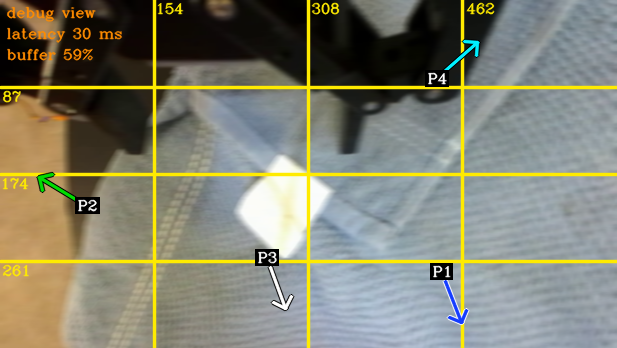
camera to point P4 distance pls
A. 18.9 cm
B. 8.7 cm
B
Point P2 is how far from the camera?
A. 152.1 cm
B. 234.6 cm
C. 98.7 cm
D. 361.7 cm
A
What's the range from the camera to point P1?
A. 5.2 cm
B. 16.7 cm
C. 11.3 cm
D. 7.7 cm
B
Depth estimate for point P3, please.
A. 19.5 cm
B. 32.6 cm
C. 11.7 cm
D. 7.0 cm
A
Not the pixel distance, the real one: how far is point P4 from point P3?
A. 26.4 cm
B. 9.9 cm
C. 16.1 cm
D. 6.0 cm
C
